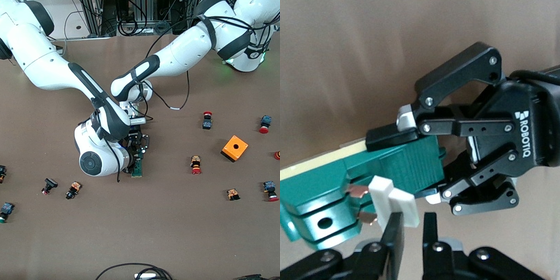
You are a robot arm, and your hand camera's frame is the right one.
Please give the horizontal and the vertical move that line up the jaws with the switch seen at (347, 181). (Unit: cm)
Answer: Left 4.2 centimeters, then up 2.9 centimeters
Robot, how far forward along the tool axis is the switch seen at (347, 181) from your fingertips? (Unit: cm)
Answer: 0.8 centimeters
